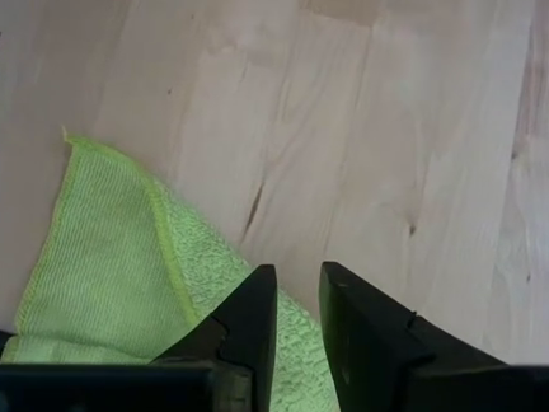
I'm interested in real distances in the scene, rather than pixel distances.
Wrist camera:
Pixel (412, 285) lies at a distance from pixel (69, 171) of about 19.5 cm.
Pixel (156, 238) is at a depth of 21.0 cm.
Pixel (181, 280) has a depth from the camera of 19.8 cm.
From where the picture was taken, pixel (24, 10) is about 22.7 cm away.
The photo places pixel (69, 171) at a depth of 21.5 cm.
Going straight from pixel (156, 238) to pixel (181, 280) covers 2.8 cm.
